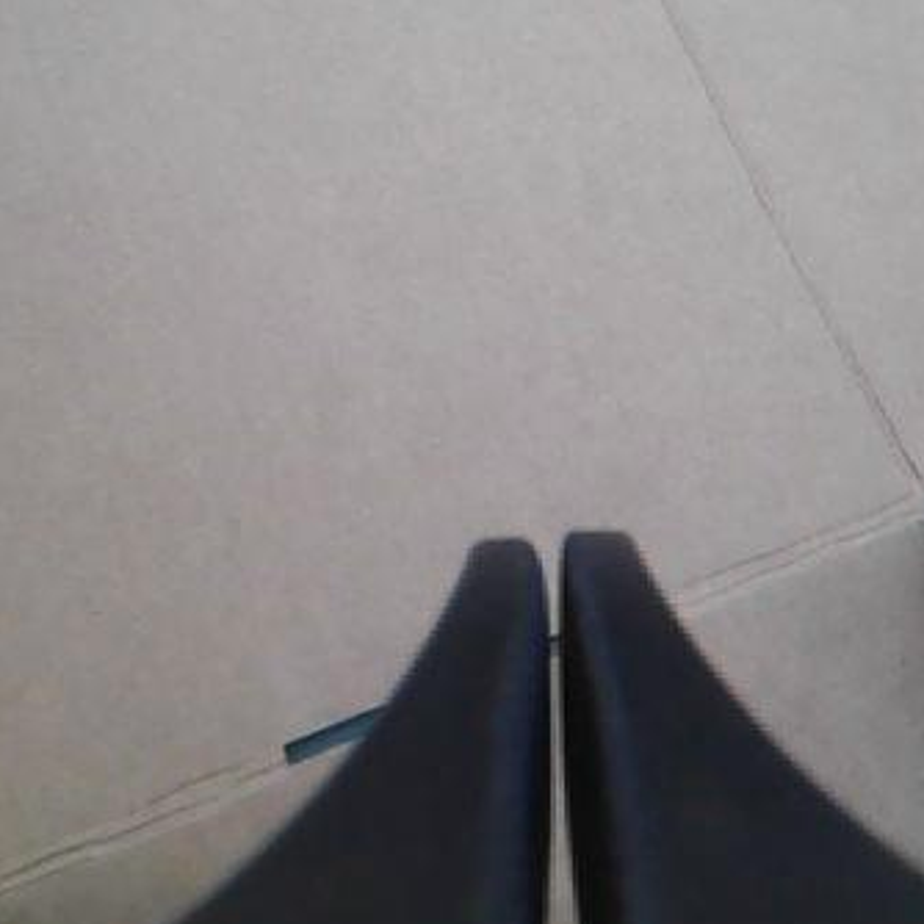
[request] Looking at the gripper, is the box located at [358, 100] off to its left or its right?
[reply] Left, as far as I can tell.
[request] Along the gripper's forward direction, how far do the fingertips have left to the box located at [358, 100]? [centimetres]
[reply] I'd say 16.7 cm.
